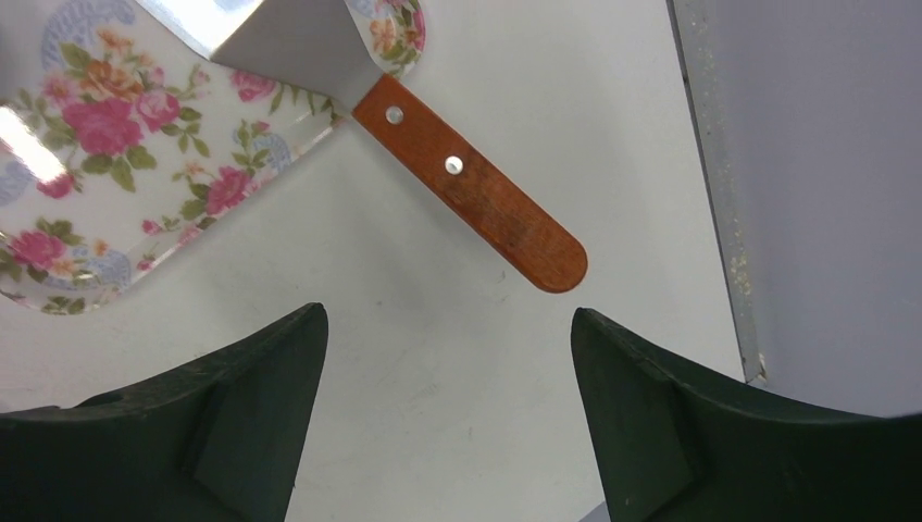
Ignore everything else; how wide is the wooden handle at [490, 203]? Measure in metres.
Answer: 0.023
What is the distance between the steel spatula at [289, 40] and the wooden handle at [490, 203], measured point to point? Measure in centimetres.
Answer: 10.8
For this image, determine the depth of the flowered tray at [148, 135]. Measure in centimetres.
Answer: 20.0
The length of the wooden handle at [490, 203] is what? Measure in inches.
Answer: 4.5
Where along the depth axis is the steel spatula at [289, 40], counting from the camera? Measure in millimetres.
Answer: 195
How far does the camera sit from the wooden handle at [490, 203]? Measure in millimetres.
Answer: 190
